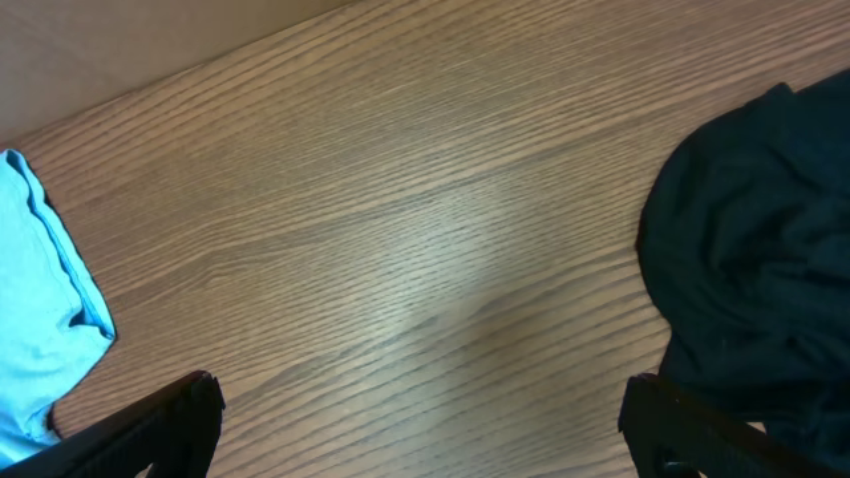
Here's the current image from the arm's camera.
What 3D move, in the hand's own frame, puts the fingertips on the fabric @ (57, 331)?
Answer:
Left by 29 cm; down by 14 cm; forward by 20 cm.
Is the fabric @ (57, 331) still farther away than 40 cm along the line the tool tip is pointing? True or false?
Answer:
False.
